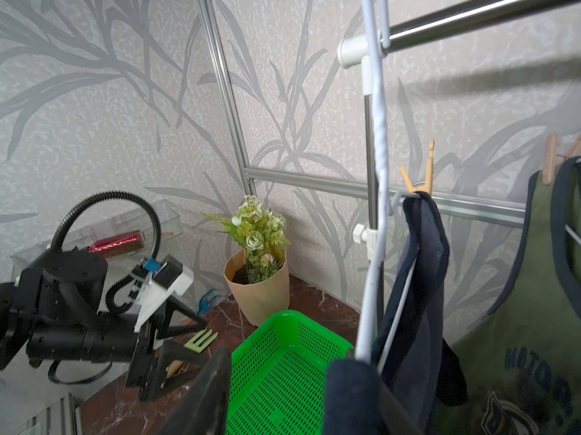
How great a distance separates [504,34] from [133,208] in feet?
2.837

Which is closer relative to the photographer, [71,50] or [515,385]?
[515,385]

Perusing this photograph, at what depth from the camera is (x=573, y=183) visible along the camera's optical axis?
0.268 metres

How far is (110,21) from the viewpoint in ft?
1.960

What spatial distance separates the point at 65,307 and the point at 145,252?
523mm

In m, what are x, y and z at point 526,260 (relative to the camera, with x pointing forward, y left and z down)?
(0.313, -0.298, 0.051)

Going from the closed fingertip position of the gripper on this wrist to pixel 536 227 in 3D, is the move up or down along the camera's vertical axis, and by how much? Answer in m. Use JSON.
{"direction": "up", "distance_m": 0.040}

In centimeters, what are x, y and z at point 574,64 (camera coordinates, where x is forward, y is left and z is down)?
(31.5, -35.8, -18.0)

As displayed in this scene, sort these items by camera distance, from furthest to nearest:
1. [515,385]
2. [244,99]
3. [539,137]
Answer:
[244,99] > [539,137] > [515,385]

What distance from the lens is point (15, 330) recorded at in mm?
260

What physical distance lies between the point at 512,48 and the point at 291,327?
26.52 inches

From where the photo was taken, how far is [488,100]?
38.4cm

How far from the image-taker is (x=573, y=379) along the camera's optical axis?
0.229 metres

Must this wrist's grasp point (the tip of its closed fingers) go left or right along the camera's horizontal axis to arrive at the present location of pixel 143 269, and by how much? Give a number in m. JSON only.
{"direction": "left", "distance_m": 0.197}

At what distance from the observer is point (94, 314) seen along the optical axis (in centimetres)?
28.5

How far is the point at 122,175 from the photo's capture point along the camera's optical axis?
675mm

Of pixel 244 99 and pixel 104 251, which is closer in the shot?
pixel 104 251

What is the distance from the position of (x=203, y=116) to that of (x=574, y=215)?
0.847 m

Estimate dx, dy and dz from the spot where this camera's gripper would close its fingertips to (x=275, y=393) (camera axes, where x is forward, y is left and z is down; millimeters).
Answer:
(491, 35, 343)

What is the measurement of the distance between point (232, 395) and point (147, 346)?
36.8 cm

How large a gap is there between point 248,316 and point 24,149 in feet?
2.189

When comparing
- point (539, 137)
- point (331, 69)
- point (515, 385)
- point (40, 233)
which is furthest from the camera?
point (40, 233)

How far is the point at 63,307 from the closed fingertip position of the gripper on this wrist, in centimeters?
30.9

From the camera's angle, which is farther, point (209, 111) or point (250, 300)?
point (209, 111)

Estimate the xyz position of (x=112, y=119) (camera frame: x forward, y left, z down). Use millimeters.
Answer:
(636, 467, -241)

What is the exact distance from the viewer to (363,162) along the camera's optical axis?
0.579m

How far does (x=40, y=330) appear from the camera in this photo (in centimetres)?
27.6
